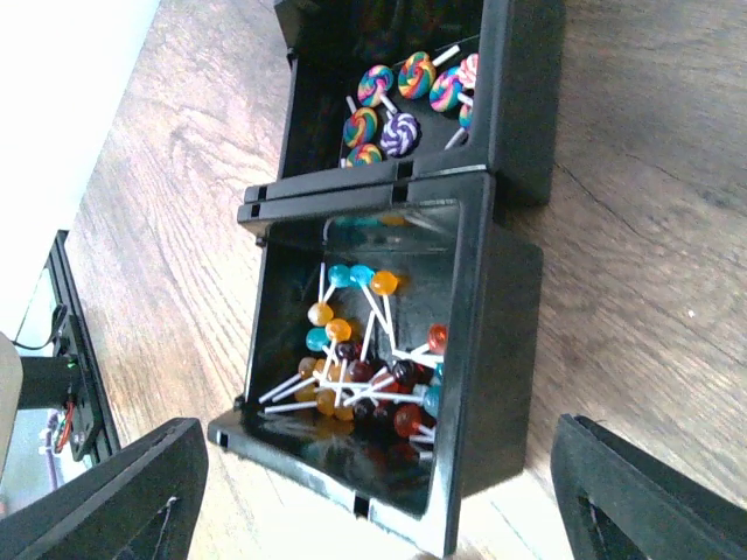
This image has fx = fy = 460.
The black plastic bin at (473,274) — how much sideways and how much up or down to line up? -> right 3 cm; up 1 cm
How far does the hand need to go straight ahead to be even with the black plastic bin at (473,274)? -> 6 cm
